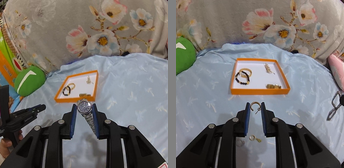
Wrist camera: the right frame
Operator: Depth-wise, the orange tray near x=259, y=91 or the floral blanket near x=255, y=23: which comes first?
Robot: orange tray
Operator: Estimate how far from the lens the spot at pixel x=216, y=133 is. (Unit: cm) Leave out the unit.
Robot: 6.0
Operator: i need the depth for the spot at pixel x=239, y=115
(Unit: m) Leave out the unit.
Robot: 0.090
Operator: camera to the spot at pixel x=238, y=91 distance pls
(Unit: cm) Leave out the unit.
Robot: 24.7
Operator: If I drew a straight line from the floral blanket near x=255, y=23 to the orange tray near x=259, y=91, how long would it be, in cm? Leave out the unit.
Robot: 38.2
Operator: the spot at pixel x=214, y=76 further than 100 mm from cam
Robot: yes
